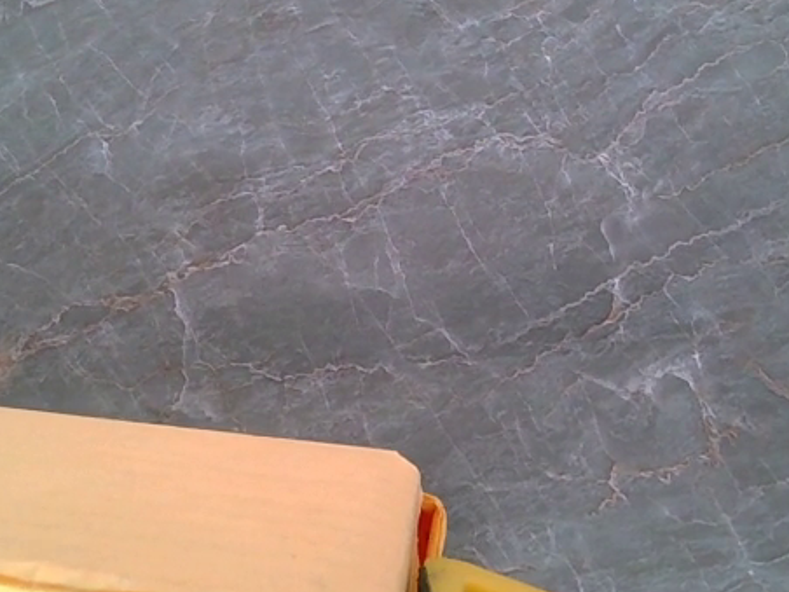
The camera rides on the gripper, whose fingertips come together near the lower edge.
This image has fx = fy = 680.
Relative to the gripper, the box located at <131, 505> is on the left.
